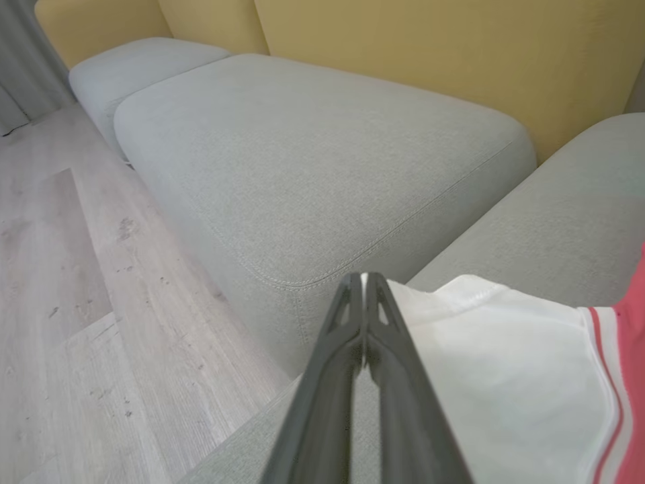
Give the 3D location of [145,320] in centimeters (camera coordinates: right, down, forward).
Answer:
(-44.2, 19.9, 86.2)

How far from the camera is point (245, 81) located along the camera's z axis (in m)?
0.894

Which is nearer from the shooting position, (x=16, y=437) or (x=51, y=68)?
(x=16, y=437)

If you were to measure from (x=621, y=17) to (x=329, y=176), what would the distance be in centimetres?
52.4

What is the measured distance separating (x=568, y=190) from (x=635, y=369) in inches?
9.63

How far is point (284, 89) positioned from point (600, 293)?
0.747 metres

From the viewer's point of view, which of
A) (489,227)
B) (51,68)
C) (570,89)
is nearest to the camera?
(489,227)

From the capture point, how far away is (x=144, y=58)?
1456 mm

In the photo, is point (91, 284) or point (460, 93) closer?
point (460, 93)

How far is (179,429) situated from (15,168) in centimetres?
203.5

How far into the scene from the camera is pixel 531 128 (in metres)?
0.590

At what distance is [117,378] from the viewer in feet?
2.478

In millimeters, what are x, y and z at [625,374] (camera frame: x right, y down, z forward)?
(189, 82, 175)

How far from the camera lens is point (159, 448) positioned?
61.1cm

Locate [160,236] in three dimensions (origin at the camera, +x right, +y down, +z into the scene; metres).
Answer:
(-0.520, -0.017, 1.119)

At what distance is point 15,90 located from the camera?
247.6 centimetres

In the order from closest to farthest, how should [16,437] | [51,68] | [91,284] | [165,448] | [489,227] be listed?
[489,227] → [165,448] → [16,437] → [91,284] → [51,68]

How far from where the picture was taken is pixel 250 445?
0.841 feet

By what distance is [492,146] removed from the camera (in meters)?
0.505

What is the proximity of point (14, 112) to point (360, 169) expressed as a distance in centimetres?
313.0

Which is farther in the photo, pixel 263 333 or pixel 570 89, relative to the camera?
pixel 570 89

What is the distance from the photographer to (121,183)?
1458 millimetres

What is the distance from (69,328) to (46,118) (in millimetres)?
2362
